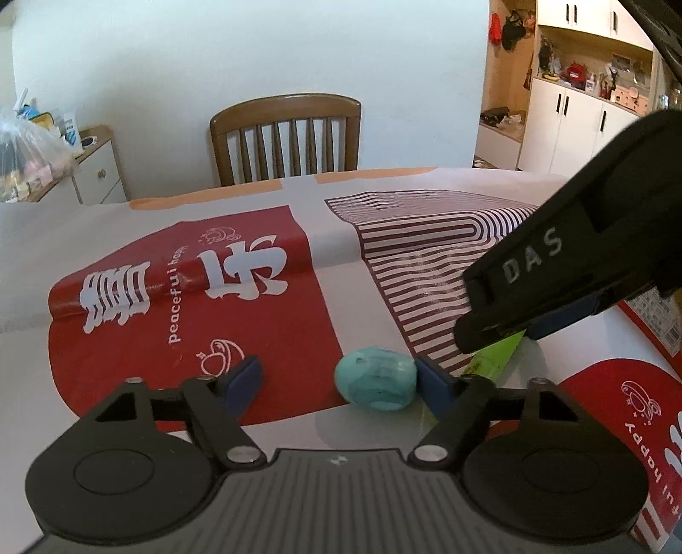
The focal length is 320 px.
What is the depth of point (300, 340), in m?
0.179
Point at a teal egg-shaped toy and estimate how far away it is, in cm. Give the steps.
Pixel: (373, 377)
Edge pixels: (335, 368), (415, 388)
Apparent size = √((415 - 335)² + (388 - 368)²) = 82 px
Physical size ≈ 3.9 cm
Distance from the camera = focal length · physical size / apparent size = 320 · 3.9 / 82 = 15.2 cm
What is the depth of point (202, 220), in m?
0.286
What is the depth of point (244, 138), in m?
0.841
